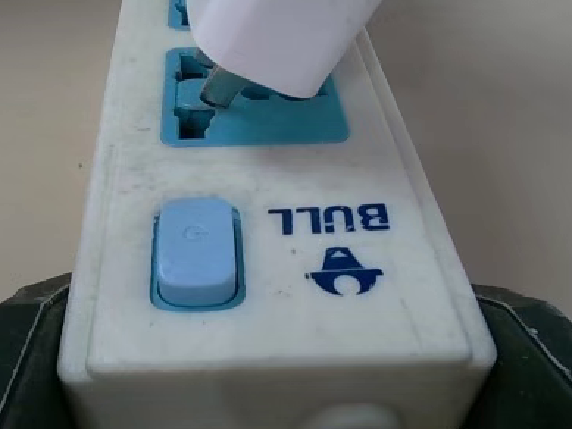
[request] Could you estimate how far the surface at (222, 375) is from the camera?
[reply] 6.8 centimeters
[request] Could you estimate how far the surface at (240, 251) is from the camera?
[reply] 8.0 centimeters
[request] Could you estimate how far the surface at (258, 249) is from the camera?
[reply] 8.1 centimeters
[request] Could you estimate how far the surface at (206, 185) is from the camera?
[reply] 8.9 centimeters
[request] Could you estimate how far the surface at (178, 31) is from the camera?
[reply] 12.1 centimeters
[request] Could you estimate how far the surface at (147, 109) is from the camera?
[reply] 10.2 centimeters
